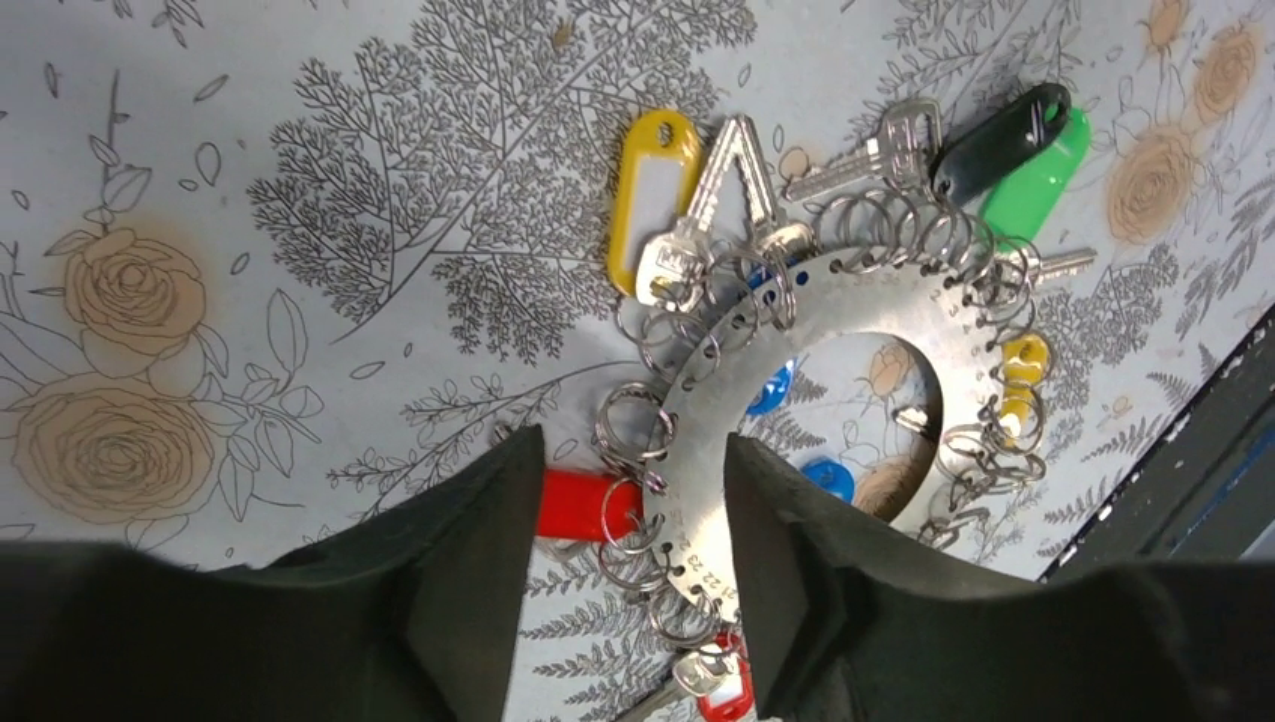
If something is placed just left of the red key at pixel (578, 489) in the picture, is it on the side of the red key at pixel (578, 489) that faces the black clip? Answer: No
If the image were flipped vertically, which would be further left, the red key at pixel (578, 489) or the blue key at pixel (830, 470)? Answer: The red key
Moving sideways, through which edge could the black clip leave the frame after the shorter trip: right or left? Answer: Right
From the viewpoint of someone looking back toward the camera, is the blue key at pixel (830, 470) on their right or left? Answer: Left
